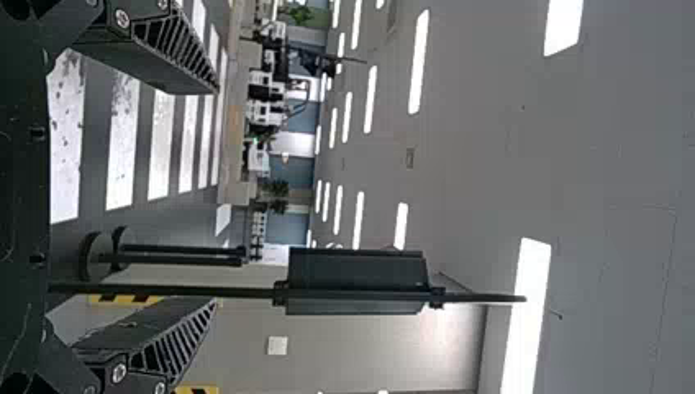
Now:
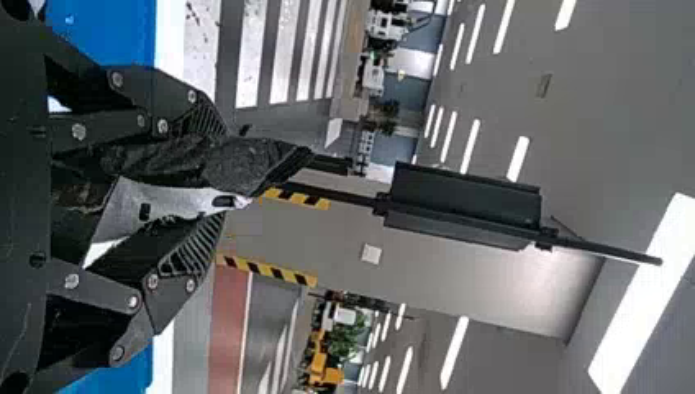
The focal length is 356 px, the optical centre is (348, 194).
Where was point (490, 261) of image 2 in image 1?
[393, 329]
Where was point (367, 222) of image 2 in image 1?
[269, 314]
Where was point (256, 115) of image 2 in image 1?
[133, 215]
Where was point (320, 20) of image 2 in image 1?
[198, 113]
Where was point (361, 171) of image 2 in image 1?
[256, 254]
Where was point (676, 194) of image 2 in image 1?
[522, 239]
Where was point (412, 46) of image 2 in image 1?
[292, 129]
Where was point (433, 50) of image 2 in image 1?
[312, 131]
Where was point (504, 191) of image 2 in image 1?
[390, 260]
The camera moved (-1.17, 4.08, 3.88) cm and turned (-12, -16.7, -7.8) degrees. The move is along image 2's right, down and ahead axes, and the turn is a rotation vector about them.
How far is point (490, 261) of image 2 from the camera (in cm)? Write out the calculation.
In image 1: (393, 329)
Lens distortion: small
Corrected for the turn = (393, 329) rotated by (12, 16.7, 7.8) degrees = (485, 267)
Disparity in y = 267 - 261 = 6 px, too small to triangulate
Depth: about 238.3 cm
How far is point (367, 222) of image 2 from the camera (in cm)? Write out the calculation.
In image 1: (269, 314)
Lens distortion: small
Corrected for the turn = (269, 314) rotated by (12, 16.7, 7.8) degrees = (366, 229)
Disparity in y = 229 - 222 = 7 px, too small to triangulate
Depth: about 240.6 cm
